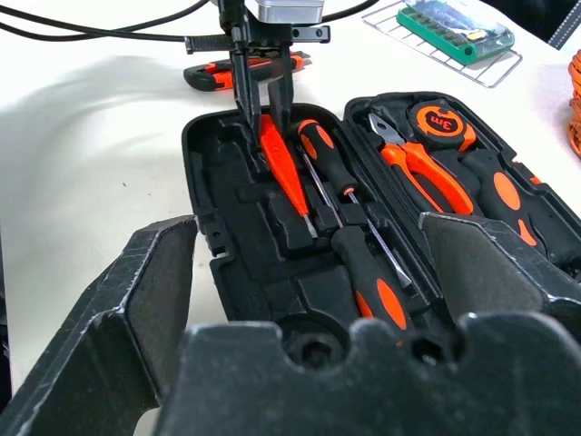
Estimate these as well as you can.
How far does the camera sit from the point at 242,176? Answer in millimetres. 278 millimeters
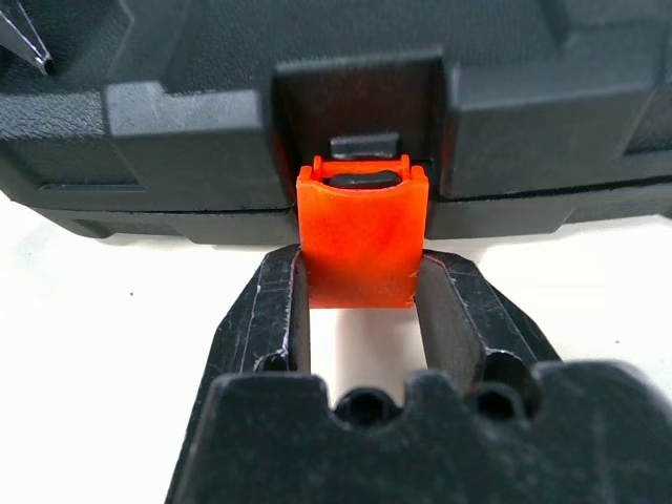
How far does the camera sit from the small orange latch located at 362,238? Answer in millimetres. 94 millimeters
